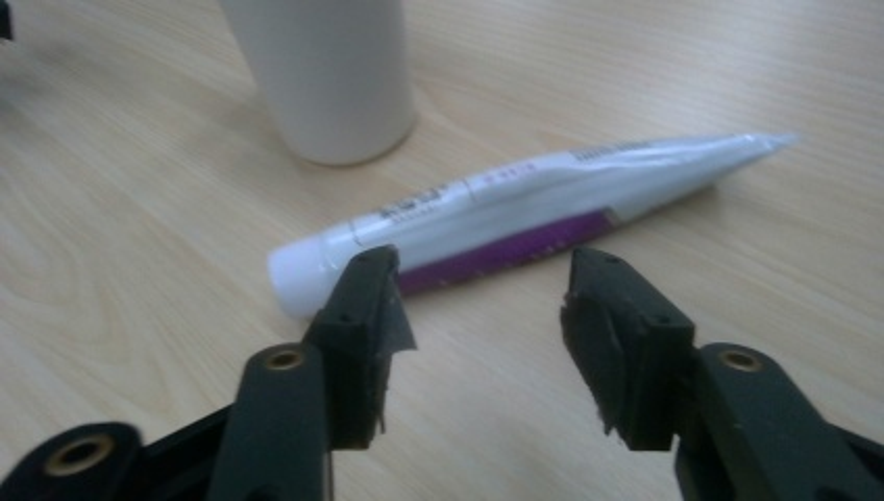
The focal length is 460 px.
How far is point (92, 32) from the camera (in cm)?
33.9
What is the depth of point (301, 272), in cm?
15.4
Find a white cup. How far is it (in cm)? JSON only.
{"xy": [320, 46], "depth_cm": 16.7}
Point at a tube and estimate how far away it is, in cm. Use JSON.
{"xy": [505, 216], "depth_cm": 16.5}
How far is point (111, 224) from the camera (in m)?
0.215
